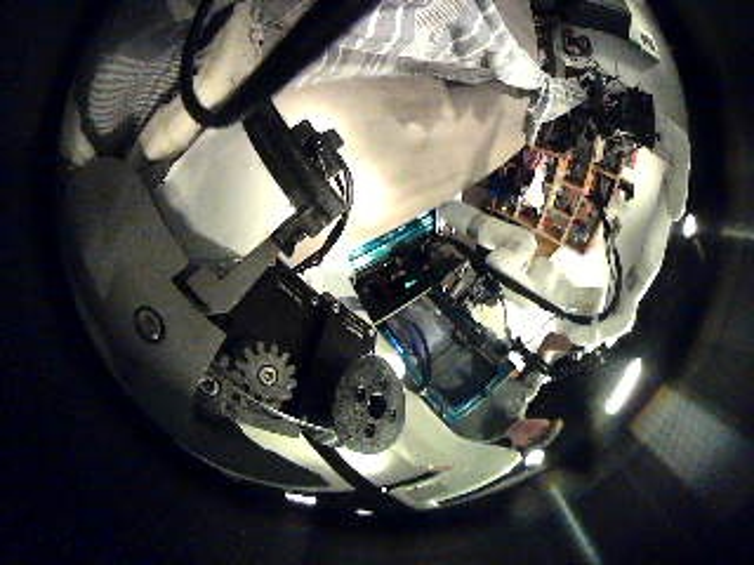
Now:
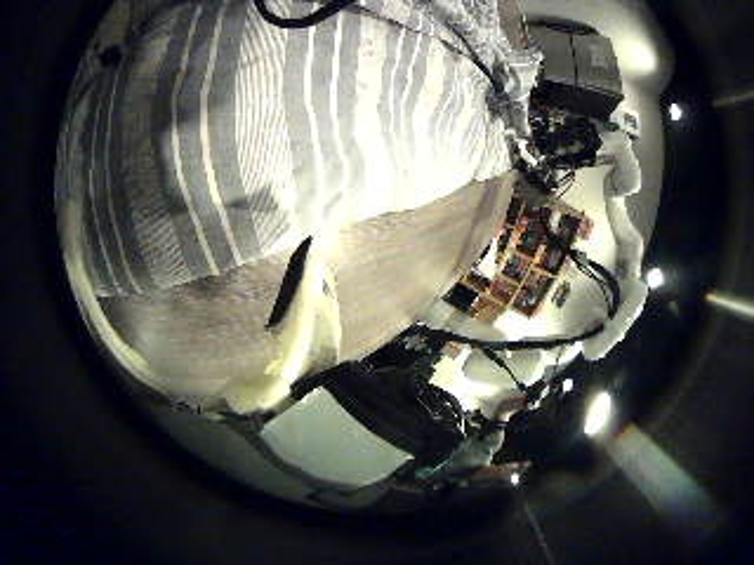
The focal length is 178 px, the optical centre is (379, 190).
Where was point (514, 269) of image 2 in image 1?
[565, 202]
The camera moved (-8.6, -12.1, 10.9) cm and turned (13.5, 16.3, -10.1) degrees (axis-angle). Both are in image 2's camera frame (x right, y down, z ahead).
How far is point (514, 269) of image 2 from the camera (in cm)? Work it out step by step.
Match in image 1: (565, 202)
Lens distortion: too large to triangulate
Depth by eye ≈ 187.0 cm
